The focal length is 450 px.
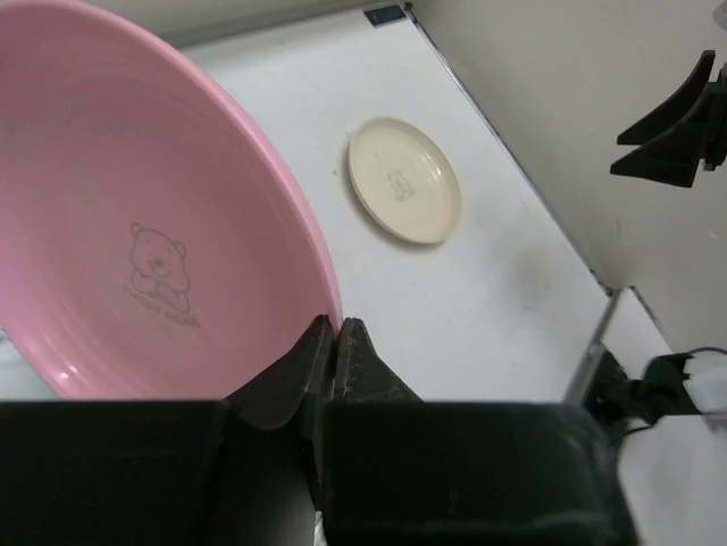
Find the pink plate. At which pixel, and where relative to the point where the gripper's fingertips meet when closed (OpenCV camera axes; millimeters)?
[136, 239], offset (-83, -32, 31)

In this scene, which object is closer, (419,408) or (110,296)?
(419,408)

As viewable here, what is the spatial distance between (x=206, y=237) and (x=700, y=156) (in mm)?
500

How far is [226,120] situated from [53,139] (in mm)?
94

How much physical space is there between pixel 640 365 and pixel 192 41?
920 mm

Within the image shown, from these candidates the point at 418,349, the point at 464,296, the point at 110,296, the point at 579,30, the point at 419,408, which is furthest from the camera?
the point at 579,30

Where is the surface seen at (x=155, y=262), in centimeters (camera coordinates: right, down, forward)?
(-8.2, -0.6, 18.1)

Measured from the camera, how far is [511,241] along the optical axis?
0.753 metres

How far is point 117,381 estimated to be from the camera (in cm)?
21.6

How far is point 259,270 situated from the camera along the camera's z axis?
0.160 meters

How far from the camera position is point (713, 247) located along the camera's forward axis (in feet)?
2.609

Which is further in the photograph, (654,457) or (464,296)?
(654,457)

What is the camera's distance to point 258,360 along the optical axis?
0.573 ft

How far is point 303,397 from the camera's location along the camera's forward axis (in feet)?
0.263

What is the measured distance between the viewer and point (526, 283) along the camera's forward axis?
0.737 metres

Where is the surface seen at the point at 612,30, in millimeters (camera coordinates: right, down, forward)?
(425, -407, 727)

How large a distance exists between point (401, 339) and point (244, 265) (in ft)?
1.358

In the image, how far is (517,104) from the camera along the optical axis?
0.881 m
